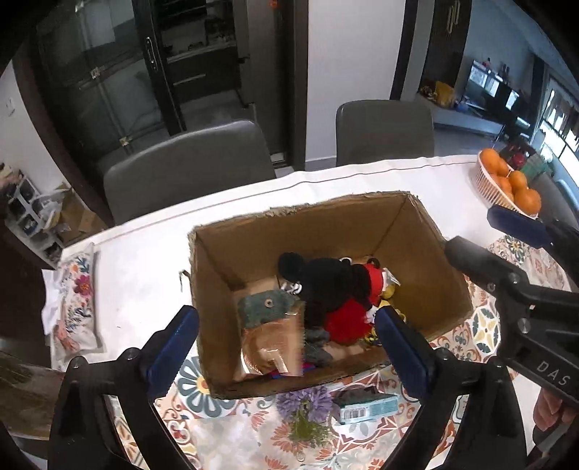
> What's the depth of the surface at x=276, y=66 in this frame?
About 1013mm from the camera.
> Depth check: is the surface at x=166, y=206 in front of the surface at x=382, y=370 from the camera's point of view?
Nope.
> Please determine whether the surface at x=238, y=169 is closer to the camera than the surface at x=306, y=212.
Nope.
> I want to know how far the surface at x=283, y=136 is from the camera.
Maybe 1490mm.
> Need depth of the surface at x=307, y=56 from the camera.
It's about 815mm away.
